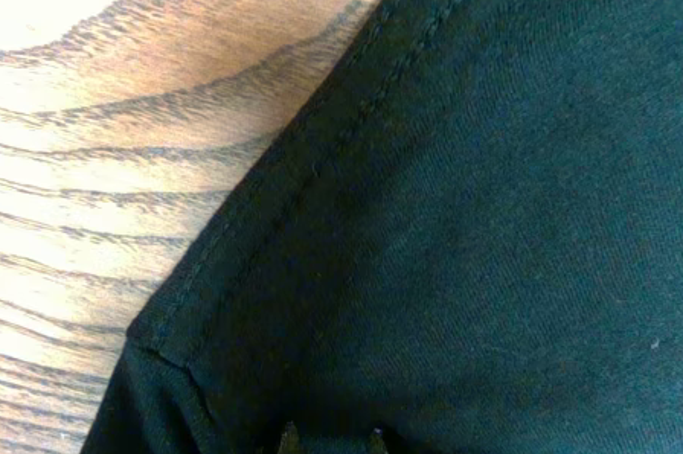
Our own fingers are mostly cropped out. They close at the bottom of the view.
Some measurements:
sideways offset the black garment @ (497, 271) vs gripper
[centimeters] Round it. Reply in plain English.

Something like 3 centimeters to the right.

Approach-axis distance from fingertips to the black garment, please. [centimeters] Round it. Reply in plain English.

The black garment is 1 centimeter ahead.

